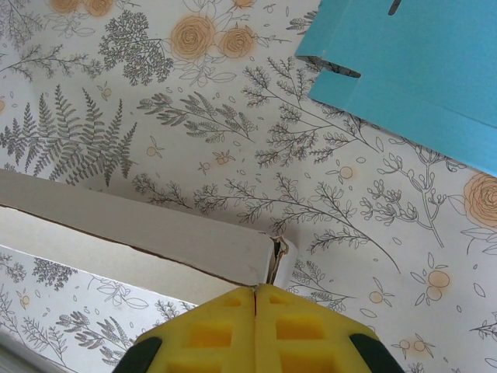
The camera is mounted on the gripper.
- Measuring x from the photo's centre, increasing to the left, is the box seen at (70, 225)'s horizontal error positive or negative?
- Positive
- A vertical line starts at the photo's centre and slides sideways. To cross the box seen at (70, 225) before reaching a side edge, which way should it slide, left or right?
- Left
